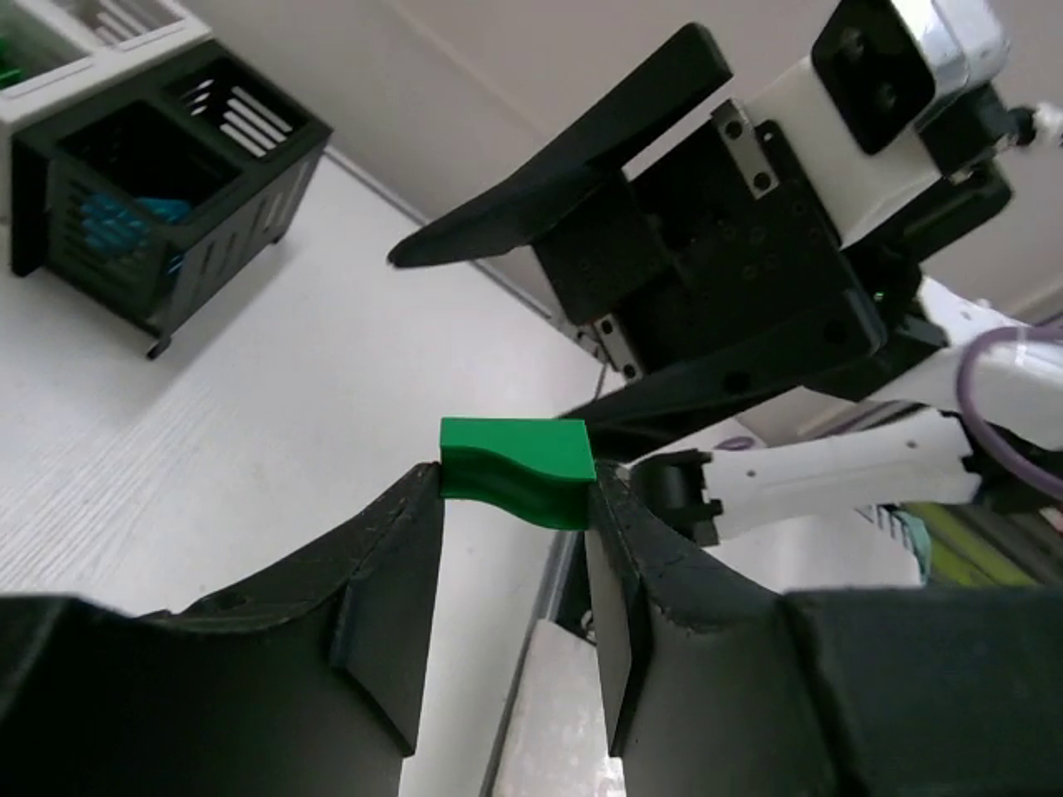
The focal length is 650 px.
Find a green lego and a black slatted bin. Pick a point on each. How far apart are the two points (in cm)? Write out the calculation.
Green lego: at (529, 469), depth ≈ 13.4 cm
Black slatted bin: at (153, 186), depth ≈ 47.2 cm
Gap across the image ≈ 32.9 cm
Depth gap = 47.2 - 13.4 = 33.8 cm
Total distance = sqrt(gap across the image^2 + depth gap^2) = sqrt(32.9^2 + 33.8^2) = 47.2 cm
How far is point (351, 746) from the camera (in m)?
0.077
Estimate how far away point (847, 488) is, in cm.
50.2
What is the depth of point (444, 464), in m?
0.140
